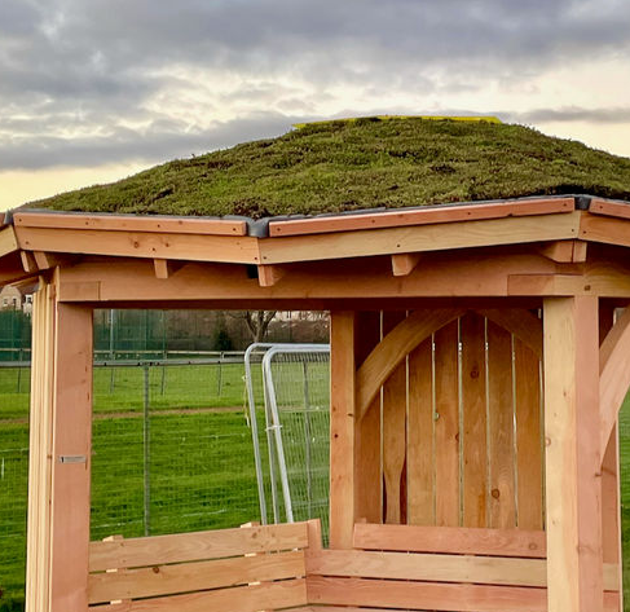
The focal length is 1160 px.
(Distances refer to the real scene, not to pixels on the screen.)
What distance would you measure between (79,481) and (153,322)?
25.1 metres

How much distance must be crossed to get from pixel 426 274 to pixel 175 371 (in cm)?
3002

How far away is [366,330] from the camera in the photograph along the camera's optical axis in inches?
294

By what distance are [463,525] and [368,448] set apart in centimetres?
79

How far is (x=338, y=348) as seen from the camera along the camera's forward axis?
7.40 m

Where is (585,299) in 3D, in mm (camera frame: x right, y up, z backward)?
(1067, 27, -4522)

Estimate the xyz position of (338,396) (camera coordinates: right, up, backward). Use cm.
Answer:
(15, -58, -738)

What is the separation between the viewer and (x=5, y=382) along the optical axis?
28.8 meters

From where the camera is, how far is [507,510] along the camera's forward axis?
23.2 feet

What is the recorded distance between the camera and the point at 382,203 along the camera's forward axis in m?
4.62

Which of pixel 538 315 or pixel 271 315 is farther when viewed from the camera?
pixel 271 315

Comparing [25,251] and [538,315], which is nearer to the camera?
[25,251]

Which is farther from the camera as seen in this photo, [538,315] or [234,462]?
[234,462]

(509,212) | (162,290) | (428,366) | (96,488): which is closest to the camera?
(509,212)

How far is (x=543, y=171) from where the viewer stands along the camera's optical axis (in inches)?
202

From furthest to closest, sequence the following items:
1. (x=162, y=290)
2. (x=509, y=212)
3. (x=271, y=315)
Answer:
(x=271, y=315), (x=162, y=290), (x=509, y=212)

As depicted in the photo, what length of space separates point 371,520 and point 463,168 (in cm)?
300

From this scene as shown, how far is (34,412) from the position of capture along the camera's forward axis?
5.99m

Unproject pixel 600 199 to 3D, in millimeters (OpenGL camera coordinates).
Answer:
(1066, 397, -4291)

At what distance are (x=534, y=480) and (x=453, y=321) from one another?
1109 millimetres

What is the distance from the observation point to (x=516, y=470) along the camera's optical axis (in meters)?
7.06

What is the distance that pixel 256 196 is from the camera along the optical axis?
16.9ft

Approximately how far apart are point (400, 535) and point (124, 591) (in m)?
1.80
